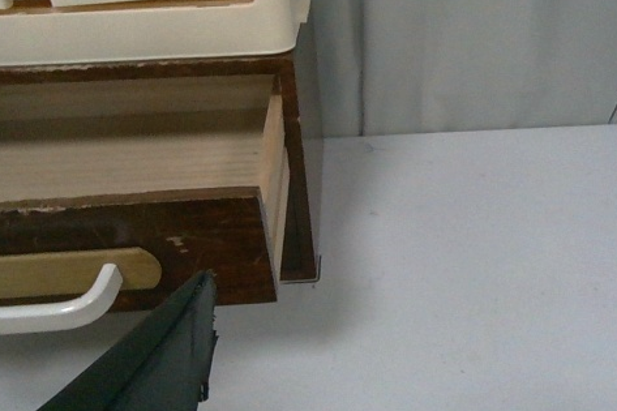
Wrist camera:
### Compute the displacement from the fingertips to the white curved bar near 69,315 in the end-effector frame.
To land the fingertips on the white curved bar near 69,315, translate the gripper 6.0 inches to the left, 4.8 inches down and 4.1 inches forward.

